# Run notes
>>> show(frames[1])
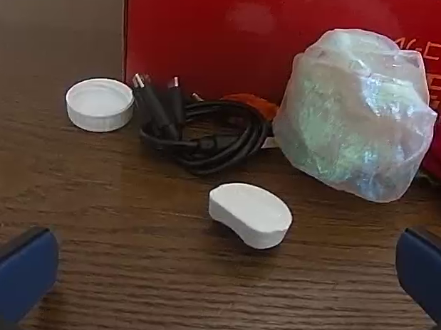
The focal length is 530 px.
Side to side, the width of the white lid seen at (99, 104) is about 1.2 inches.
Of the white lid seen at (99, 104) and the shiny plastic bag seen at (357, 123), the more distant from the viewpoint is the white lid.
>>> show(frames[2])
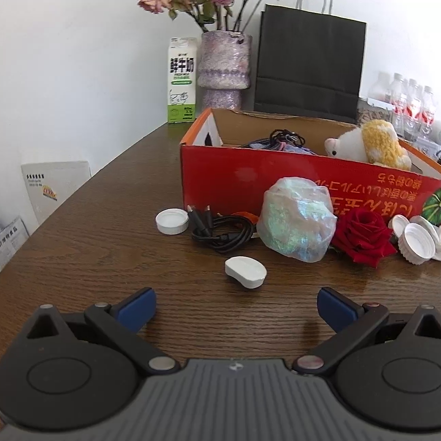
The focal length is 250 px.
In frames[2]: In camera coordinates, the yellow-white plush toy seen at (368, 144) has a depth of 12.1 inches.
